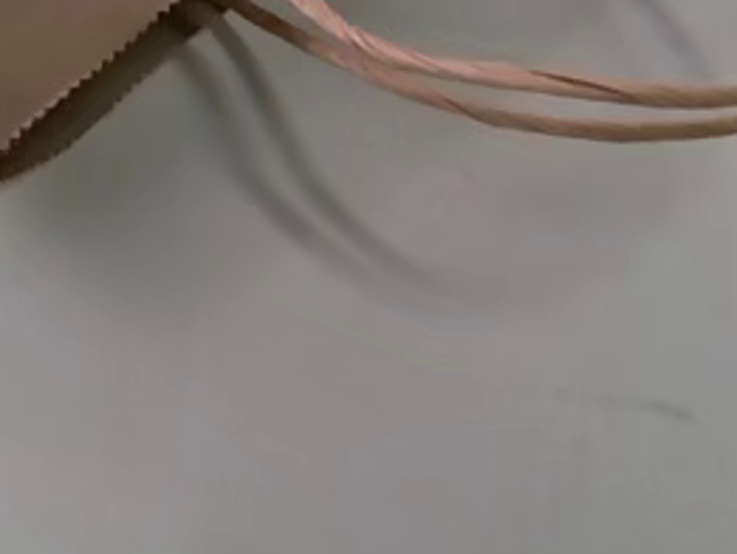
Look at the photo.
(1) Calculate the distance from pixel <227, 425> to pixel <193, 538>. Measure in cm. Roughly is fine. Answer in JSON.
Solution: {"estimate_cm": 2}
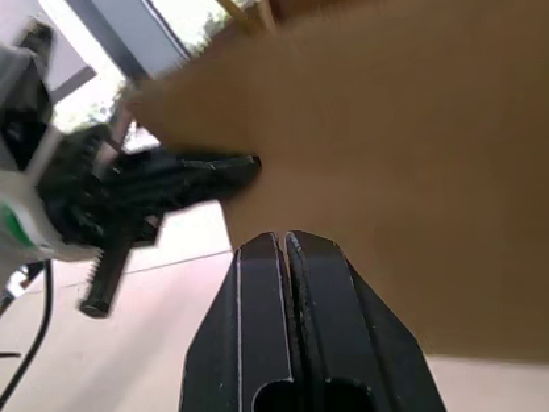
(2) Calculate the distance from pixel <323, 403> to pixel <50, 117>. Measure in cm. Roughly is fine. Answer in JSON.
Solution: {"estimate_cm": 20}
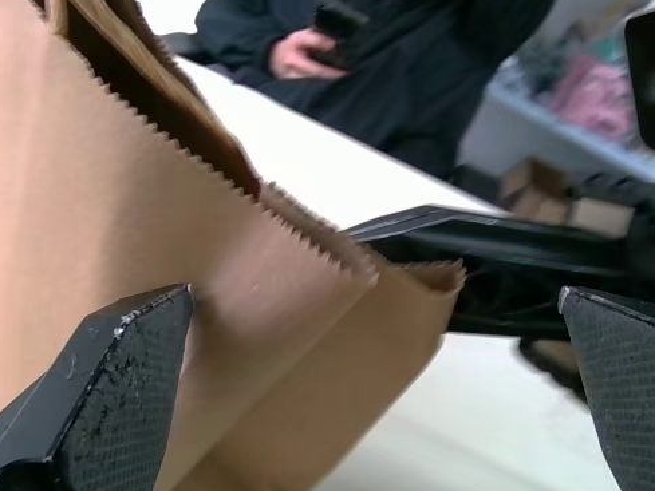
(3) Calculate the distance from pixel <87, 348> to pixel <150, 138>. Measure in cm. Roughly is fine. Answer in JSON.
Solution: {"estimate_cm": 3}
